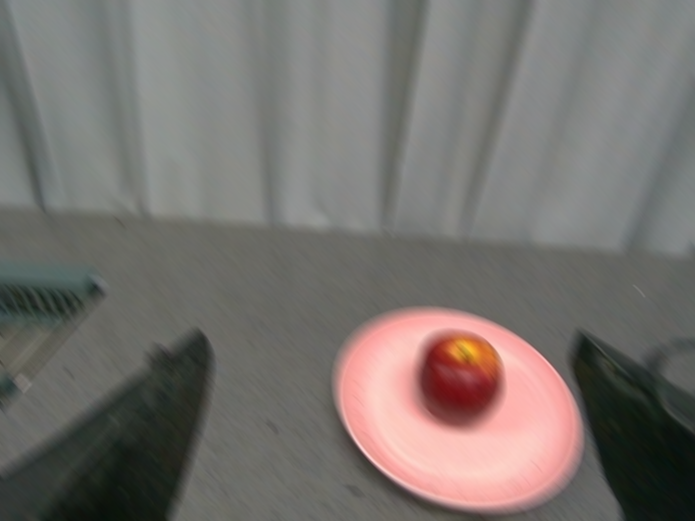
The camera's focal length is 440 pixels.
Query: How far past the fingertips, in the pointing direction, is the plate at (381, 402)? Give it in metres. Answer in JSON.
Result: {"answer_m": 0.223}
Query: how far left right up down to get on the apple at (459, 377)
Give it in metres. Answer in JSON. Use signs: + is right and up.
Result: {"right_m": 0.087, "up_m": -0.201}
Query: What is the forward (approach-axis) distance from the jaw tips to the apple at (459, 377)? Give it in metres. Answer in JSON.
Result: {"answer_m": 0.196}
